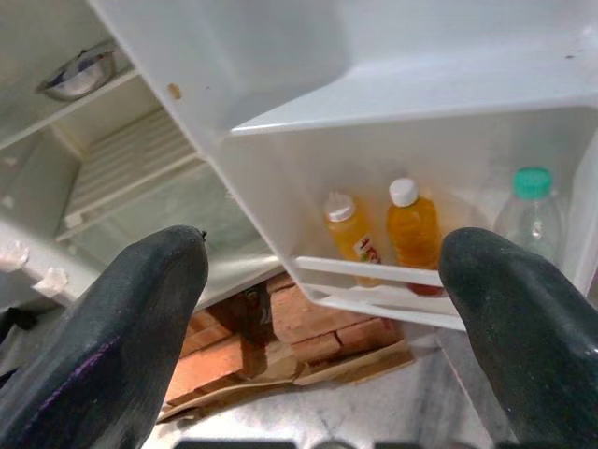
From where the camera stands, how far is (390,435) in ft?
2.41

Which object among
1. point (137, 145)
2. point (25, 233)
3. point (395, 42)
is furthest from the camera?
point (137, 145)

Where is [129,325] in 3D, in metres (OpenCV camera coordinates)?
(-0.028, 0.016, 0.061)

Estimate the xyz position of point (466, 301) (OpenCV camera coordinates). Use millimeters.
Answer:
(40, 17, 89)

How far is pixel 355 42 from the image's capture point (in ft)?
1.07

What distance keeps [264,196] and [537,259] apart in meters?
0.41

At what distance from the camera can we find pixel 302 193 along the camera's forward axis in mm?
520

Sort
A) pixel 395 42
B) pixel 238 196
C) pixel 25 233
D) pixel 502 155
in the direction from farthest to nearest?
pixel 25 233 > pixel 238 196 > pixel 502 155 > pixel 395 42

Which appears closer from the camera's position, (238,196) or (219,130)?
(219,130)

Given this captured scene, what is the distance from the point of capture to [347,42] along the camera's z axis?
330 millimetres

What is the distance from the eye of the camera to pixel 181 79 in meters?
0.36

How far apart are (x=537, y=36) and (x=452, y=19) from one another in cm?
6.1

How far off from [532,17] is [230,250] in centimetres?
67.8

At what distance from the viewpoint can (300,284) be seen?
1.920 ft

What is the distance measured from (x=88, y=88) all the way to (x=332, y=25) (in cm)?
39.9

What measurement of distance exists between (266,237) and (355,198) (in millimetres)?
128

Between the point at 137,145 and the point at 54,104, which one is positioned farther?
the point at 137,145

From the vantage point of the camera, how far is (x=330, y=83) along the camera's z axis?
1.155ft

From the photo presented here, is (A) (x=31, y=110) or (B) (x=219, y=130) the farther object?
(A) (x=31, y=110)

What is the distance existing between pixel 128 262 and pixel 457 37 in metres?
0.31

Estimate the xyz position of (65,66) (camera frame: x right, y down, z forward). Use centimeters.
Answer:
(-36.4, -25.1, 58.2)

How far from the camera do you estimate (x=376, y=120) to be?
0.30 meters

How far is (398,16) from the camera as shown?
11.71 inches
